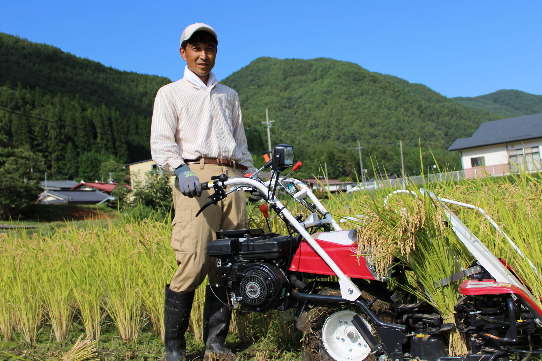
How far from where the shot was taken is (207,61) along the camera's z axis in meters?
3.14

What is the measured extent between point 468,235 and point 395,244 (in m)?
0.35

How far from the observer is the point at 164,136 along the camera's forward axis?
2937mm

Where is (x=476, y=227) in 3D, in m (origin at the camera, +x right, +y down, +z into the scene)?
(1.33, 0.30, 3.01)

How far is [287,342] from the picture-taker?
11.0 feet

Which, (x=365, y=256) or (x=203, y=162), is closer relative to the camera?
(x=365, y=256)

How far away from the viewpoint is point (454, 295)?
94.9 inches

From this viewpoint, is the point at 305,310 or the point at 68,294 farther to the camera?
the point at 68,294

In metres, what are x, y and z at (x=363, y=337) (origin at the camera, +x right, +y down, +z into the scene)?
(0.48, 0.83, 2.47)

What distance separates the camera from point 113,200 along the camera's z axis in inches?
1042

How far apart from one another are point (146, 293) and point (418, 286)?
6.93ft

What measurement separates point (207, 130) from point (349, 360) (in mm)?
1625

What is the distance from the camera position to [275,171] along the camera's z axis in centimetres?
253

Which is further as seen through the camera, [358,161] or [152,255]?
[358,161]

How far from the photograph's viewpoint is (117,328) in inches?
159

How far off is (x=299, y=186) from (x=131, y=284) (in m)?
1.68

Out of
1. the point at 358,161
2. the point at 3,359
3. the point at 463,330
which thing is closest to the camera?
the point at 463,330

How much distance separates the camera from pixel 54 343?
3.86 m

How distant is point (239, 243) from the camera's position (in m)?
2.78

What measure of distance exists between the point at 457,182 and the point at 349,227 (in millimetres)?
1345

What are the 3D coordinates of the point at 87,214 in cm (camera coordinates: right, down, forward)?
(-1417, 265, 3668)

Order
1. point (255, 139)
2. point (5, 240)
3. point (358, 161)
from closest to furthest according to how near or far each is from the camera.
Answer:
point (5, 240)
point (358, 161)
point (255, 139)

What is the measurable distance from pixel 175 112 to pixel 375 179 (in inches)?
62.6
